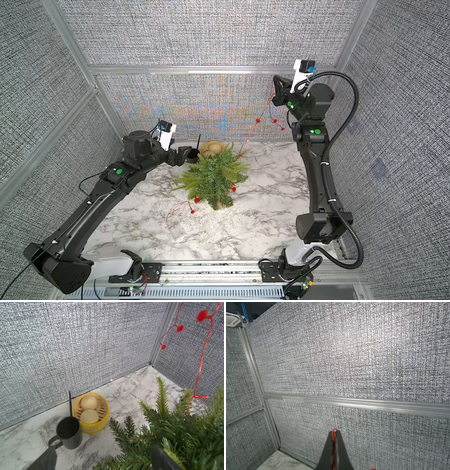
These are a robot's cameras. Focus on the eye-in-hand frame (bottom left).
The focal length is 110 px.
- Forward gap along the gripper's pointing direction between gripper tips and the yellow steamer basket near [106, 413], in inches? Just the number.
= 13
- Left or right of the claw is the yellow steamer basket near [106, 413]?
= right
